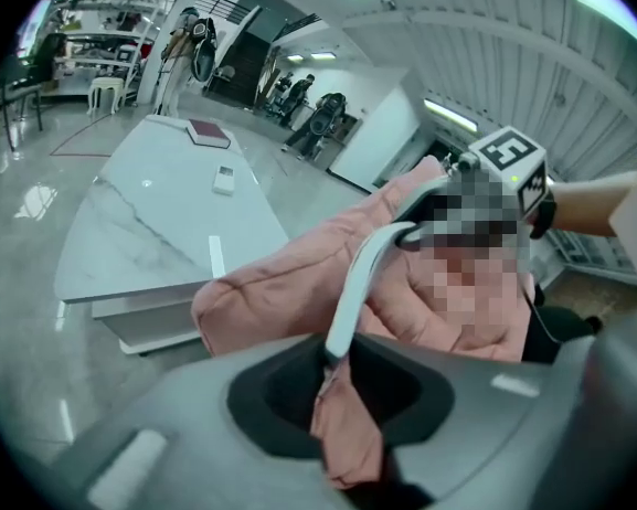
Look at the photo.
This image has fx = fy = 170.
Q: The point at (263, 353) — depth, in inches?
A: 3 inches
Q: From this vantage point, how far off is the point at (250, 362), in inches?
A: 3 inches
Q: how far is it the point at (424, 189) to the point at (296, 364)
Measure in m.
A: 0.23 meters
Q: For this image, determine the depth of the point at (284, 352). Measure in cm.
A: 8 centimeters
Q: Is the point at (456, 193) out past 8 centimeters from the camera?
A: yes
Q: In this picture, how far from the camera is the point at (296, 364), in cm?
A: 7 centimeters
